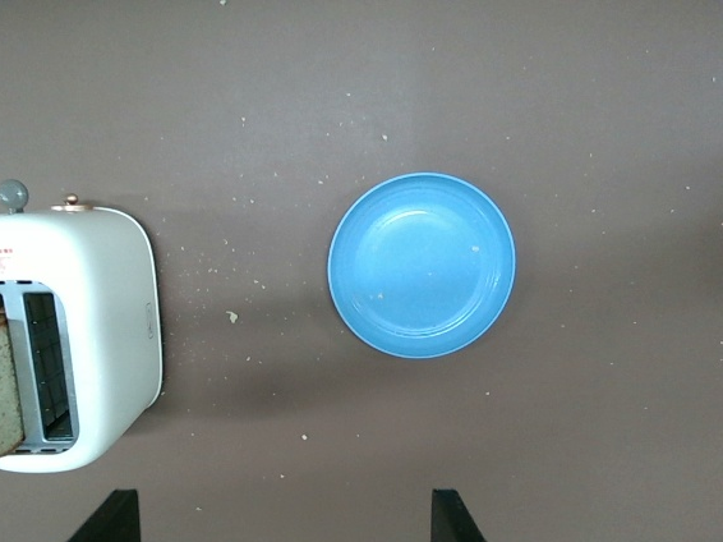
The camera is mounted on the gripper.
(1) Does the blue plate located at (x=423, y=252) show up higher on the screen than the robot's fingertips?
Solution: yes
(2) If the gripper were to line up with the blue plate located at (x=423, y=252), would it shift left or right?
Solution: right
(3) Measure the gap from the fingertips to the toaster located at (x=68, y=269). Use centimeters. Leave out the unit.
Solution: 30.6
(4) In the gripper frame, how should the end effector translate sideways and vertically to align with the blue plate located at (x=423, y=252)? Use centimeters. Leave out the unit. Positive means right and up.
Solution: 12.4, 9.4
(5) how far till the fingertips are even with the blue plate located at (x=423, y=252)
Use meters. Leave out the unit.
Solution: 0.385
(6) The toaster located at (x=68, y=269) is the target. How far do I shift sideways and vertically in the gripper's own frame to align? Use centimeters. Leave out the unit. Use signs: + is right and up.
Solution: -18.7, 7.6
